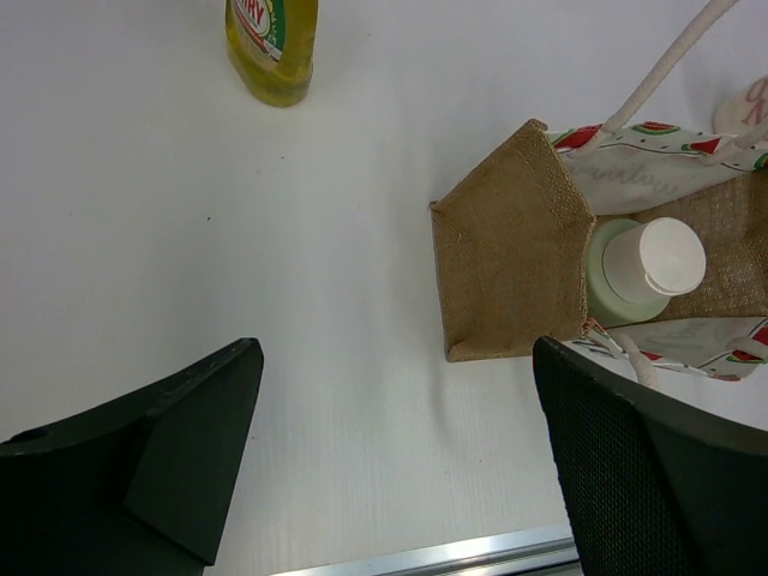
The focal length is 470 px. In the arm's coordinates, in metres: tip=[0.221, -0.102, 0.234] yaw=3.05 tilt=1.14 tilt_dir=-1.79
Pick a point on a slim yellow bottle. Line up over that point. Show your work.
Slim yellow bottle: pixel (270, 33)
Spot straight below the gripper: (315, 383)
Offset right in the image: about -0.051 m
Offset up in the image: about 0.228 m
Image right, in the arm's axes = (cos(yaw), sin(yaw)) = (cos(3.05), sin(3.05)) = (-0.996, 0.091)
Image up, in the arm's axes = (-sin(yaw), cos(yaw)) = (-0.091, -0.996)
Move = offset right * image right + offset up * image up = -0.051 * (-0.996, 0.091) + 0.228 * (-0.091, -0.996) = (0.030, -0.232) m
Goal = tip + move = (0.221, -0.102) + (0.030, -0.232) = (0.251, -0.334) m
Length of the move = sqrt(0.030^2 + (-0.232)^2) = 0.234 m
Lined up already (within 0.02 m)? 0.234 >= 0.02, so no
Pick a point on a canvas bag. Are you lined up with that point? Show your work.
Canvas bag: pixel (513, 228)
Spot straight below the gripper: (315, 383)
Offset right in the image: about 0.112 m
Offset up in the image: about 0.096 m
Image right, in the arm's axes = (cos(yaw), sin(yaw)) = (cos(3.05), sin(3.05)) = (-0.996, 0.091)
Image up, in the arm's axes = (-sin(yaw), cos(yaw)) = (-0.091, -0.996)
Move = offset right * image right + offset up * image up = 0.112 * (-0.996, 0.091) + 0.096 * (-0.091, -0.996) = (-0.120, -0.085) m
Goal = tip + move = (0.221, -0.102) + (-0.120, -0.085) = (0.101, -0.187) m
Length of the move = sqrt((-0.120)^2 + (-0.085)^2) = 0.147 m
Lined up (within 0.02 m)? 0.147 >= 0.02, so no
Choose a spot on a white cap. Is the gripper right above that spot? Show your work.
White cap: pixel (654, 263)
Spot straight below the gripper: (315, 383)
Offset right in the image: about 0.176 m
Offset up in the image: about 0.063 m
Image right, in the arm's axes = (cos(yaw), sin(yaw)) = (cos(3.05), sin(3.05)) = (-0.996, 0.091)
Image up, in the arm's axes = (-sin(yaw), cos(yaw)) = (-0.091, -0.996)
Move = offset right * image right + offset up * image up = 0.176 * (-0.996, 0.091) + 0.063 * (-0.091, -0.996) = (-0.181, -0.047) m
Goal = tip + move = (0.221, -0.102) + (-0.181, -0.047) = (0.040, -0.149) m
Length of the move = sqrt((-0.181)^2 + (-0.047)^2) = 0.187 m
Lined up (within 0.02 m)? 0.187 >= 0.02, so no
